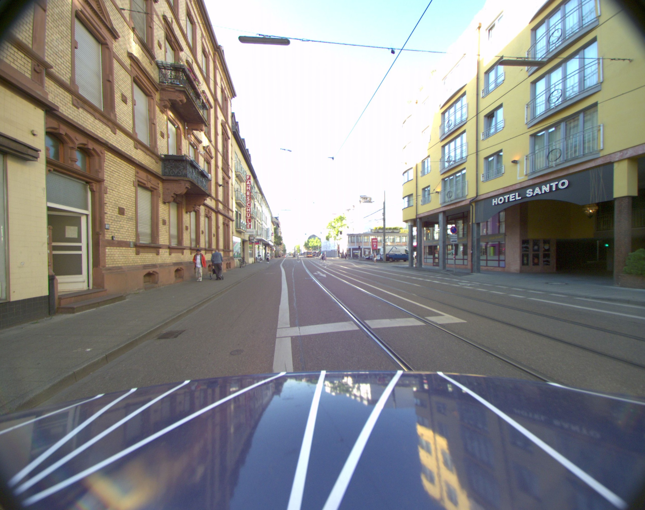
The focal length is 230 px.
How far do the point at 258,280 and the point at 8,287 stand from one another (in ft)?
35.3

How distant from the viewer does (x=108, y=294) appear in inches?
262

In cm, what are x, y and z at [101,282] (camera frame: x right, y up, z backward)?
(-629, -71, -642)

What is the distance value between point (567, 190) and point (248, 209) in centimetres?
2638

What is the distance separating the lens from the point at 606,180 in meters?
9.13

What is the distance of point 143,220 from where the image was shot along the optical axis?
8.71 m

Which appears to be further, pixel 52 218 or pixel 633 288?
pixel 633 288

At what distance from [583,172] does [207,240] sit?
20.2 meters

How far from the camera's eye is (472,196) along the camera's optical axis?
15.6 meters

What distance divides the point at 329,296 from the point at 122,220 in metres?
7.38

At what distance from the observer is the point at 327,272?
19392mm

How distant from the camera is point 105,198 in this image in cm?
666

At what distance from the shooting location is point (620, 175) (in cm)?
870

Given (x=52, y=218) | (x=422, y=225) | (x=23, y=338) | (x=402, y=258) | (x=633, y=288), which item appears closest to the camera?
(x=23, y=338)

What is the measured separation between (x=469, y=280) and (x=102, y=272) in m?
17.0

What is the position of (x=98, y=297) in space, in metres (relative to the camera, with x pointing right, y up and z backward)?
(-6.15, -1.08, -6.18)

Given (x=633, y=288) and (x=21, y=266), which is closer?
(x=21, y=266)

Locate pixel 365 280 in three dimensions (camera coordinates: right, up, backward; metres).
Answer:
(2.55, -1.40, -13.77)

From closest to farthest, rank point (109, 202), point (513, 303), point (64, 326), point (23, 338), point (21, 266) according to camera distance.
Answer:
point (23, 338), point (21, 266), point (64, 326), point (109, 202), point (513, 303)

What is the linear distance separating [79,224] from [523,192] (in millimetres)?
18775

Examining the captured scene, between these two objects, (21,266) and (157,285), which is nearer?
(21,266)

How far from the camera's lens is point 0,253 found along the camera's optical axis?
160 inches

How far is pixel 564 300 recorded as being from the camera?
7933 millimetres
